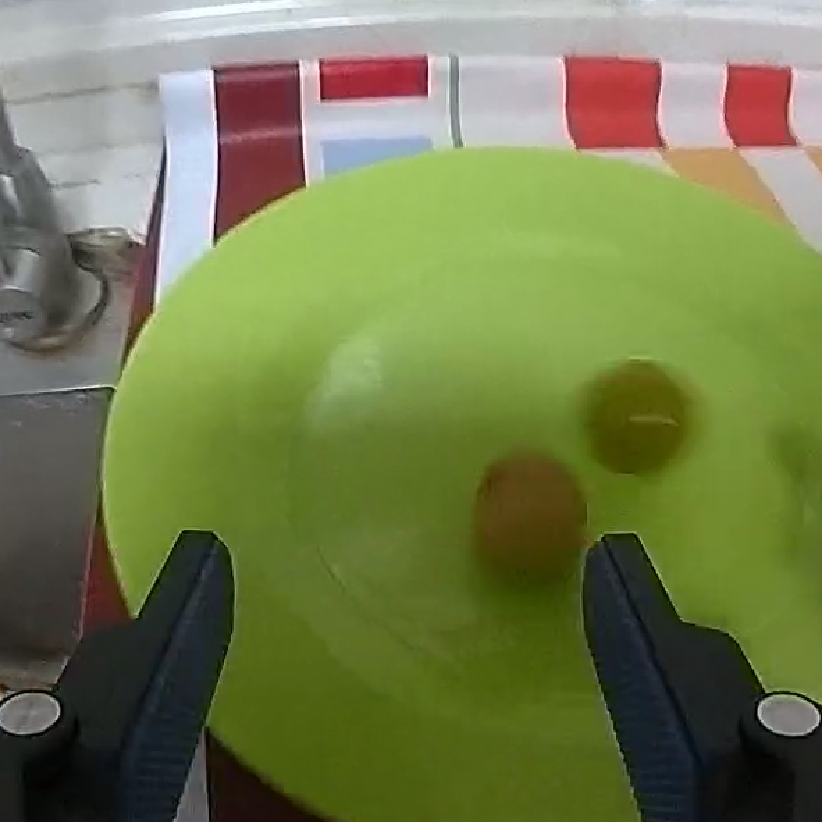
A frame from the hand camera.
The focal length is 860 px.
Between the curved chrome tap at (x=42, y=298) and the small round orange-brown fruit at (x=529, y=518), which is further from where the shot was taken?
the curved chrome tap

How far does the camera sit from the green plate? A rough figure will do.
221 millimeters

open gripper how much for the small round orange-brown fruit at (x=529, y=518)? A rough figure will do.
24 millimeters

